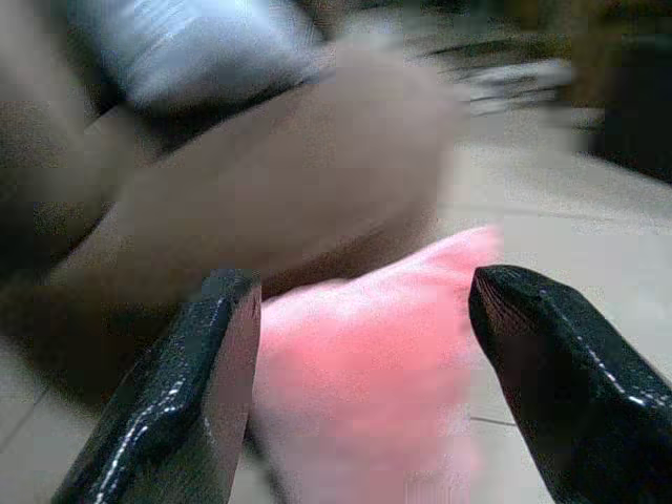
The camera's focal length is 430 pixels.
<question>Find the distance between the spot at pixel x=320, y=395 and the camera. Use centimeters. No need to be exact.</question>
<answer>34 centimeters.</answer>
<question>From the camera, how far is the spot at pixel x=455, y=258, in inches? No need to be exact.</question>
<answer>16 inches.</answer>
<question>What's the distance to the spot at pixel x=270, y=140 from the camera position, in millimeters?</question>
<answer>483 millimeters.</answer>
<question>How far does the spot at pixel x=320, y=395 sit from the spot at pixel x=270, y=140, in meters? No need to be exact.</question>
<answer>0.29 meters.</answer>
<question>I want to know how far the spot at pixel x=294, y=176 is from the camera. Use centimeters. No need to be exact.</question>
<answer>44 centimeters.</answer>
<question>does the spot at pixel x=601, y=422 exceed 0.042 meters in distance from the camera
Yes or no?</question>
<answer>Yes.</answer>
